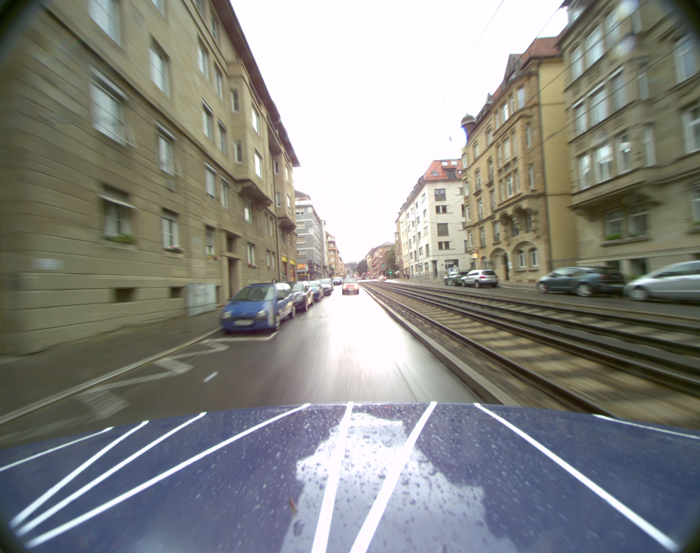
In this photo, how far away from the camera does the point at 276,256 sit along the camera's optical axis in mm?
22880

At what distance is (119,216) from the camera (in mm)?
7652

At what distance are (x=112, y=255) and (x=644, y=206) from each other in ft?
79.9

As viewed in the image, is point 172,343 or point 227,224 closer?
point 172,343

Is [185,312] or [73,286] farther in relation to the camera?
[185,312]

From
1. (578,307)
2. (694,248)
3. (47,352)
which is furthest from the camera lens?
(694,248)

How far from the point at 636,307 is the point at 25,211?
18177mm

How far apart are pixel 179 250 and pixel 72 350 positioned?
4.94 metres

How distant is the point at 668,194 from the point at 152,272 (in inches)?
924

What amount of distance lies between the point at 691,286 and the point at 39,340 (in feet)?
60.7

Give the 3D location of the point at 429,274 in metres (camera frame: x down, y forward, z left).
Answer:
(-1.02, 50.84, -16.18)

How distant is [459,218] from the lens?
156 ft

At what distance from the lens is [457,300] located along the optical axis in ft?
48.1

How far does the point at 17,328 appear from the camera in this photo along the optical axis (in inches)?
199

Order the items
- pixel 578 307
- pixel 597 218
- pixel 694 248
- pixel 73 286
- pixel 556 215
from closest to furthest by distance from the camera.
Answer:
1. pixel 73 286
2. pixel 578 307
3. pixel 694 248
4. pixel 597 218
5. pixel 556 215

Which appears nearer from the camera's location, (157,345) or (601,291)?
(157,345)

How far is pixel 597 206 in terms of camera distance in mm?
15608

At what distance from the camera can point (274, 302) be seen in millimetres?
7599

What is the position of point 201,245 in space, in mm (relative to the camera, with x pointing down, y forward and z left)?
(-1531, 11226, 6864)

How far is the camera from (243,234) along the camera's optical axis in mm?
15863

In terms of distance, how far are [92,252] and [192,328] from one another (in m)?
3.26

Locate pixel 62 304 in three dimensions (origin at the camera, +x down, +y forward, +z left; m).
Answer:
(0.60, 5.75, 6.75)

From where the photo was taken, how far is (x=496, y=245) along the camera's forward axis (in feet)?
88.4
